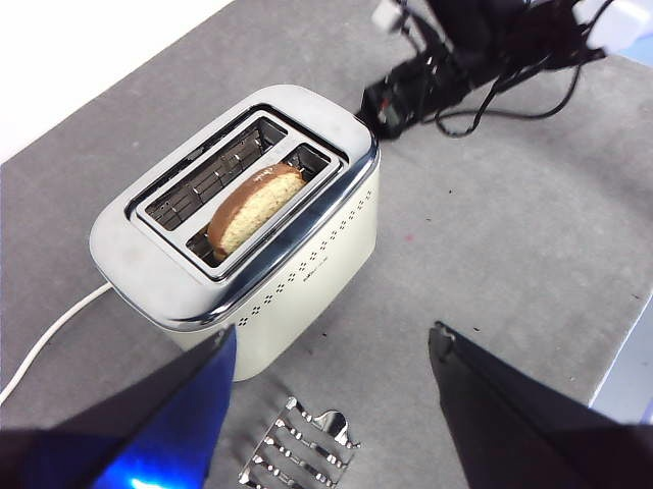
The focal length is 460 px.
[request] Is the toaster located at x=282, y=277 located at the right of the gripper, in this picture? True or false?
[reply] false
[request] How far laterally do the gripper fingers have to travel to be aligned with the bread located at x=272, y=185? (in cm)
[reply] left by 5.1 centimeters
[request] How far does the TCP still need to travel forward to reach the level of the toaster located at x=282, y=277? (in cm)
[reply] approximately 23.0 centimeters
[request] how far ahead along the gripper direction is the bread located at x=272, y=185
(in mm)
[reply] approximately 263 millimeters
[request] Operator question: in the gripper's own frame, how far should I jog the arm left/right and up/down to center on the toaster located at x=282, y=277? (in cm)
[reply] left by 4.3 centimeters / down by 8.6 centimeters
